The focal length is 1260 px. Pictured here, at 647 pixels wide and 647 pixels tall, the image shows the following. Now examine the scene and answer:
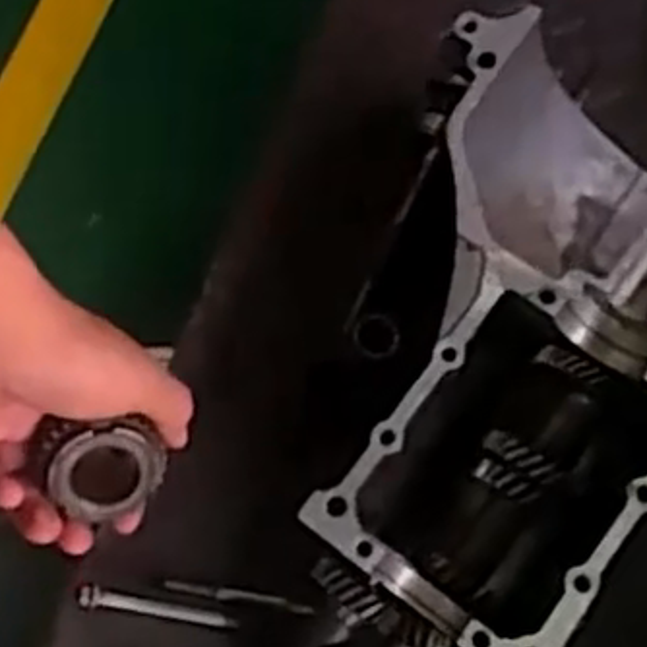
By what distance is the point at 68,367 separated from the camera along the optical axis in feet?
1.618

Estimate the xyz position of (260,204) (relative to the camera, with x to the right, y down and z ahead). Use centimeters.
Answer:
(-3.9, -7.5, 78.2)

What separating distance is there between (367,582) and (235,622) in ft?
0.284

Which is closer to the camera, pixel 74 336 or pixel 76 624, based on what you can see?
pixel 74 336

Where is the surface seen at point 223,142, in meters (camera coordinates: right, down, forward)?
(-0.112, -0.203, 1.393)

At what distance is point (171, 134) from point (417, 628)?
87.0cm

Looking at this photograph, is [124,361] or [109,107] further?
[109,107]

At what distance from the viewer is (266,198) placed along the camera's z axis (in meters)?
0.782

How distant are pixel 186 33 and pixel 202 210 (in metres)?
0.293

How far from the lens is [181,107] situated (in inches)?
56.80

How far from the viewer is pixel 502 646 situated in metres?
0.624

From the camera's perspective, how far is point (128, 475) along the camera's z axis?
1.884 ft

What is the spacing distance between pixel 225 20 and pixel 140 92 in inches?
5.32

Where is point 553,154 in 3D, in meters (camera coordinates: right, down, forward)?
(0.137, -0.102, 0.758)

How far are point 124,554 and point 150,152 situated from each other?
2.597 feet

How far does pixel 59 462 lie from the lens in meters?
0.546

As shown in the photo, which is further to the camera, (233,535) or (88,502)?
(233,535)

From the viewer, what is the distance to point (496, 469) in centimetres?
67.3

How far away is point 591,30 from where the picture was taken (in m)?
0.825

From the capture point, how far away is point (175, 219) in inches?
53.31

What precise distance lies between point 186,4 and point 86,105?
0.609 ft

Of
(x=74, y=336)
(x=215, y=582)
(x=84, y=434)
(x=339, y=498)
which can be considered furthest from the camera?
(x=215, y=582)

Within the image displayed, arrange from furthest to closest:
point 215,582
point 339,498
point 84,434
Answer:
1. point 215,582
2. point 339,498
3. point 84,434
